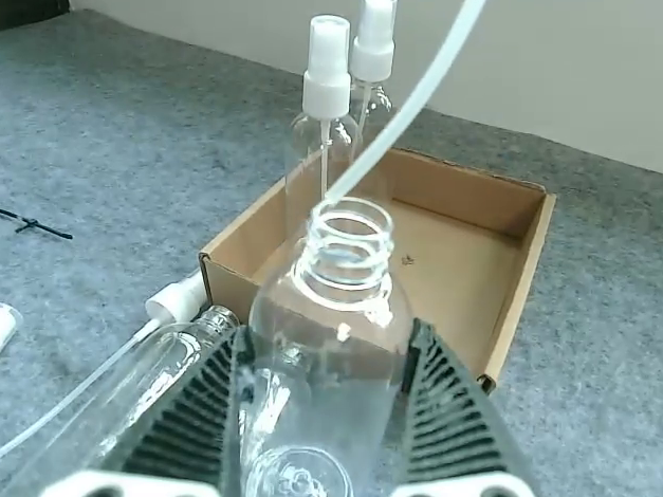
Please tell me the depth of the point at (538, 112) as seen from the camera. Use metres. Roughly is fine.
Around 0.42 metres.
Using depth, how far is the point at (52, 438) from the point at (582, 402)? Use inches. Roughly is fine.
It's about 10 inches.
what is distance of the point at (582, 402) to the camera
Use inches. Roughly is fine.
9 inches.
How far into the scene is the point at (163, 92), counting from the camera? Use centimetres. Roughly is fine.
Estimated at 48 centimetres.
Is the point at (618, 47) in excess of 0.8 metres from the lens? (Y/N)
N
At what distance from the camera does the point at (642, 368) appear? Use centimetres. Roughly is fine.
Close to 25 centimetres.
